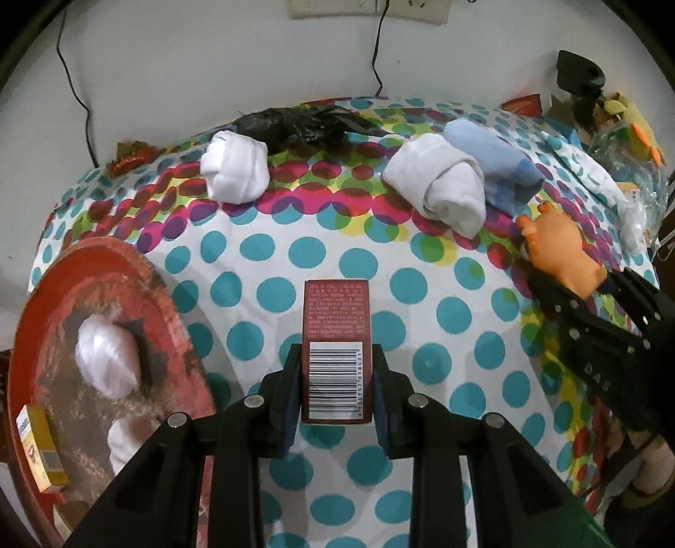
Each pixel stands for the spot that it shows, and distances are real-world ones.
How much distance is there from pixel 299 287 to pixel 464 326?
0.346ft

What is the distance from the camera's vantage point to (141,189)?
20.7cm

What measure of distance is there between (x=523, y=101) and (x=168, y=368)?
0.52m

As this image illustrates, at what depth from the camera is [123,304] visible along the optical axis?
15.5 centimetres

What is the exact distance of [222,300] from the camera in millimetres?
156

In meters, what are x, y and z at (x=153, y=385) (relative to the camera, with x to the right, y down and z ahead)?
(-0.122, 0.066, 0.132)

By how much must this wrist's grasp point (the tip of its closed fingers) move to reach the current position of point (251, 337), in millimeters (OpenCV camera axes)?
(-50, -4, 16)

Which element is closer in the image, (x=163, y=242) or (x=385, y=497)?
(x=385, y=497)

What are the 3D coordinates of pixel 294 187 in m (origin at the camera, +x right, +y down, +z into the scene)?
(-0.033, -0.077, 0.191)

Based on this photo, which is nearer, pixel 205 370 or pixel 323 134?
pixel 205 370

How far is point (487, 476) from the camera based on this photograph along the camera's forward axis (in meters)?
0.05

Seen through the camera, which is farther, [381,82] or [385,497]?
[381,82]

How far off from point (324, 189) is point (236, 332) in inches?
4.80

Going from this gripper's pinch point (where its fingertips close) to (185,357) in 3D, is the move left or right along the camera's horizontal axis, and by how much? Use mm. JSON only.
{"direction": "left", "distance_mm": 70}

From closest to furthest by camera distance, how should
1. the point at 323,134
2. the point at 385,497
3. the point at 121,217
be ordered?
the point at 385,497
the point at 323,134
the point at 121,217

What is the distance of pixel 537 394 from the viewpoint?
0.407 ft

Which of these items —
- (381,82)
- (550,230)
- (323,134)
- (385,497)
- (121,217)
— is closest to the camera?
(385,497)

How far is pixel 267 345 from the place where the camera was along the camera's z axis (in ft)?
0.47

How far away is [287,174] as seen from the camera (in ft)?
0.65

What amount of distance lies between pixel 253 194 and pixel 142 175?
178mm

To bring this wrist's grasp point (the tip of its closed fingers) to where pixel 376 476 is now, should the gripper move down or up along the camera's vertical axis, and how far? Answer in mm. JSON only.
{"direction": "down", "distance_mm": 69}

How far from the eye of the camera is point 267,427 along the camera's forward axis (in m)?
0.07

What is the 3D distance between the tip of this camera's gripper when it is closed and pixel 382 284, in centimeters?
5.4

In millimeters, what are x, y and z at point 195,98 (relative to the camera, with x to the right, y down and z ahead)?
(-157, -210, 201)

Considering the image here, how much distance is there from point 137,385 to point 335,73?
13.37 inches

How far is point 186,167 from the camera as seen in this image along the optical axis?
209 millimetres

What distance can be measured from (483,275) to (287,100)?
10.78 inches
